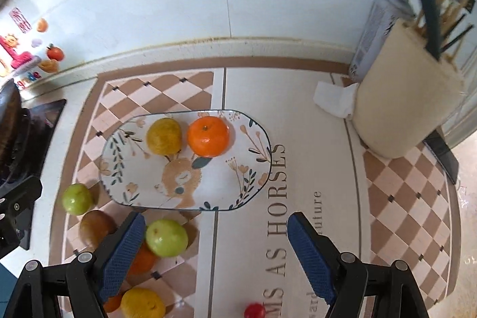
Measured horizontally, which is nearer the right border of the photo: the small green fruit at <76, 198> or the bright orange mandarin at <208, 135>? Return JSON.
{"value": "the bright orange mandarin"}
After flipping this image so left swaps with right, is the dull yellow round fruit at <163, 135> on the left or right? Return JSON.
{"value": "right"}
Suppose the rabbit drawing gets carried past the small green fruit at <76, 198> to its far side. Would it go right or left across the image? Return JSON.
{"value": "left"}
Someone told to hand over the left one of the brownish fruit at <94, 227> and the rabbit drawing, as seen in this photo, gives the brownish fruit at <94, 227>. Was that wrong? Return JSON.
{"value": "no"}
